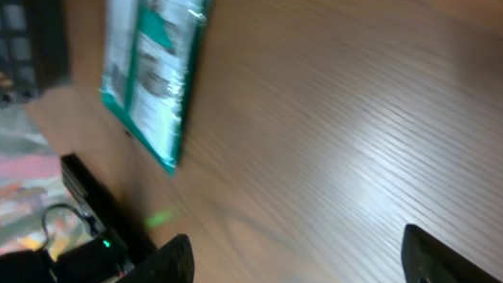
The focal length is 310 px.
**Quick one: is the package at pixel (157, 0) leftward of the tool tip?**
yep

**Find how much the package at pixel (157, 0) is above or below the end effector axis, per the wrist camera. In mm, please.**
72 millimetres up

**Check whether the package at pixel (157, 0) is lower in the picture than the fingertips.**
nope

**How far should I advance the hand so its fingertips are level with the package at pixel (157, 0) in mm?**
184 millimetres

